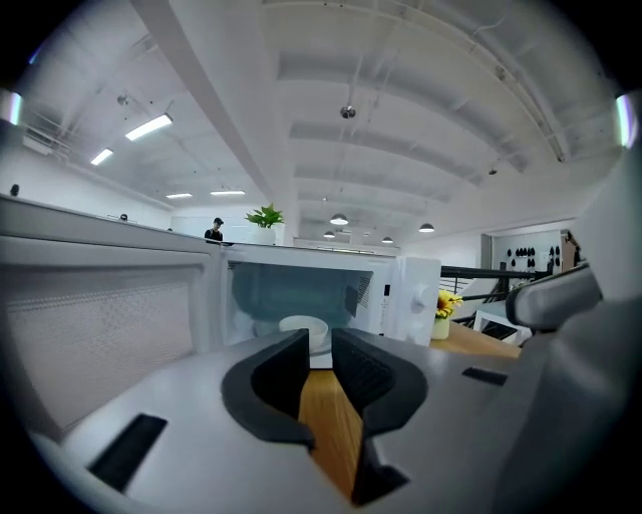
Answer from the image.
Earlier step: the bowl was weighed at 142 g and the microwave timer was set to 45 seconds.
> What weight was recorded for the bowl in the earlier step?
142 g
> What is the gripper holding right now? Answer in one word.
Nothing
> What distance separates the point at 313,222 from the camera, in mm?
About 6175 millimetres.
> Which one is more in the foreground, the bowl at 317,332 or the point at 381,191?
The bowl at 317,332.
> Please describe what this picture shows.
A wide-angle view over a gripper's open dark jaws shows an open white microwave with a white bowl in it, in a large white room with a green plant and yellow flowers nearby.
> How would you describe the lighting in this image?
The room is brightly lit by overhead lights, and the corners of the image are dark.
